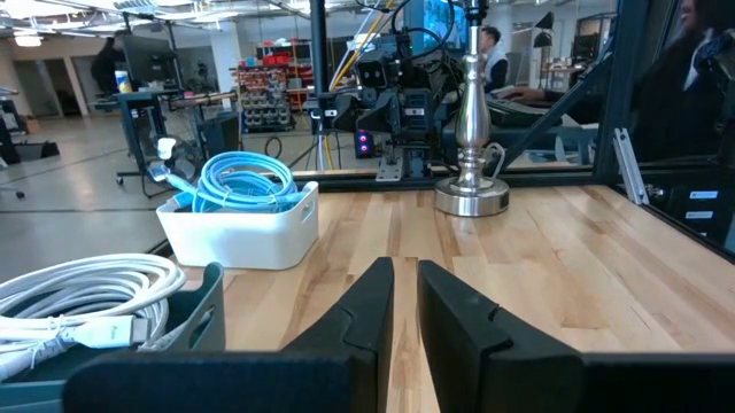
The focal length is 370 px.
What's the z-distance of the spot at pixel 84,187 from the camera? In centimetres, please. ~307.6 centimetres
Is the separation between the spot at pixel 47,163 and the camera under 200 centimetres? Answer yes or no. no
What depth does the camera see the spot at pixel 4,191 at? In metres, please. ~3.106 metres
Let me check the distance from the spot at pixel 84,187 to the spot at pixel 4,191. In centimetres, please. ~70.0 centimetres
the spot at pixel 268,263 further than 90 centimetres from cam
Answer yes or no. no
